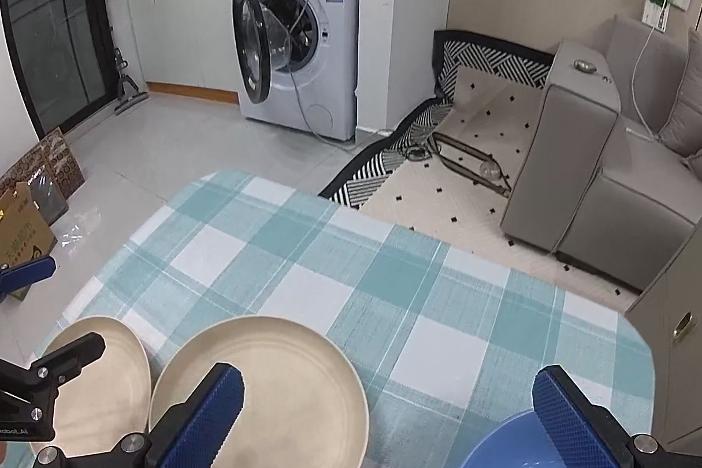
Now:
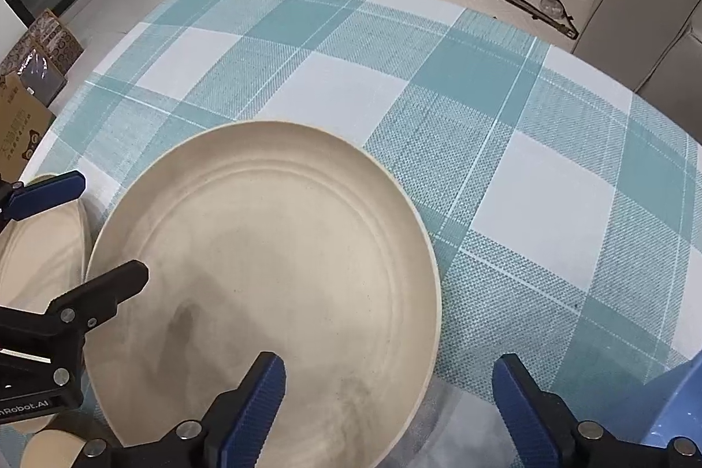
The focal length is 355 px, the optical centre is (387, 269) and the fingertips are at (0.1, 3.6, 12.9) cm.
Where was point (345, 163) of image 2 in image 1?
[314, 342]
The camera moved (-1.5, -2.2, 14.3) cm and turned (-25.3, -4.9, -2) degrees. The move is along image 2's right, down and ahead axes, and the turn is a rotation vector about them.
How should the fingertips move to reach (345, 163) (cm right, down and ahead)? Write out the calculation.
Same point in image 1: (314, 342)
Lens distortion: too large to triangulate
Estimated depth ≈ 17.1 cm
Right of the camera ≈ -2.1 cm
Down from the camera ≈ -5.3 cm
From the fingertips = (right, down, depth) − fingertips = (-2.1, -5.3, 17.1) − (0.1, 3.6, 12.9) = (-2.2, -8.9, 4.2) cm
Between the fingers? no
